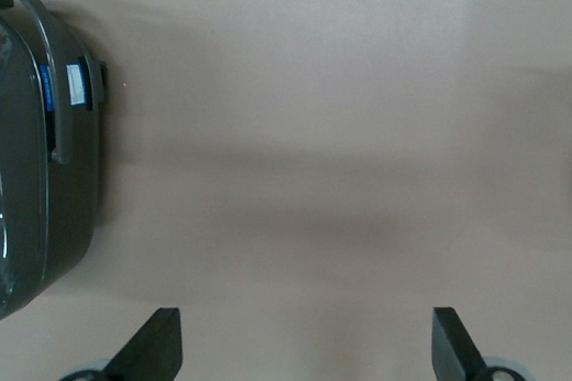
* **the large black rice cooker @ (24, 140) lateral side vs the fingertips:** Left.
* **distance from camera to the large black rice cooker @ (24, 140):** 40.9 cm.
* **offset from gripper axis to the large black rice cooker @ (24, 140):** Left 29.0 cm, up 5.5 cm.
